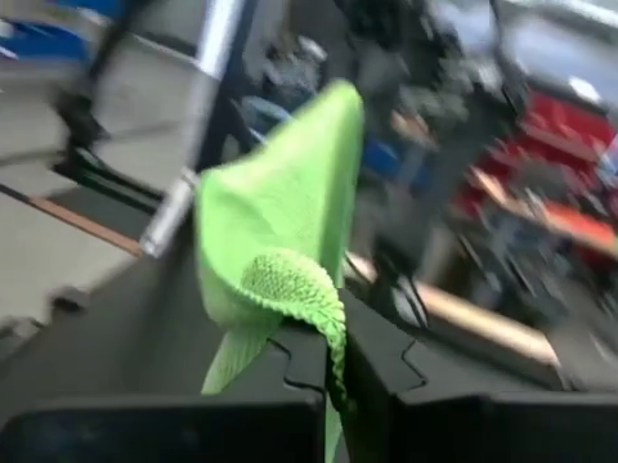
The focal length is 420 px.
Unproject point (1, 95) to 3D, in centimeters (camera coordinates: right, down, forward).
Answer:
(-215.2, -95.2, 278.0)

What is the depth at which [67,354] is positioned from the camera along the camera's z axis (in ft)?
1.36

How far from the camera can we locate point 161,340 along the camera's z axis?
484 mm

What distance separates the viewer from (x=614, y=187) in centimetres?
314.6

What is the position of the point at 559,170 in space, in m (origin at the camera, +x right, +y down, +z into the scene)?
(1.862, -0.456, 3.199)

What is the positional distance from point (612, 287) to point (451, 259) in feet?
4.16

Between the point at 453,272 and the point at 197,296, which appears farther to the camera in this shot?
the point at 453,272

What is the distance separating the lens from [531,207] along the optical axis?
3.00 meters

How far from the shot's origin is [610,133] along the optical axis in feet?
10.15

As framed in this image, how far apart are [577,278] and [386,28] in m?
3.42

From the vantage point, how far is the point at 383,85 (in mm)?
355

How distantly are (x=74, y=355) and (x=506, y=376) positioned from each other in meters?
0.64

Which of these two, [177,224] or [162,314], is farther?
[177,224]

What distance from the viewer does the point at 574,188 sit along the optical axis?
3183 mm

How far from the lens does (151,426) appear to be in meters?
0.03

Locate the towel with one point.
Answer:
(277,220)

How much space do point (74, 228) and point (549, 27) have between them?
339.5 centimetres

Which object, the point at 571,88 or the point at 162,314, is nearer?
the point at 162,314
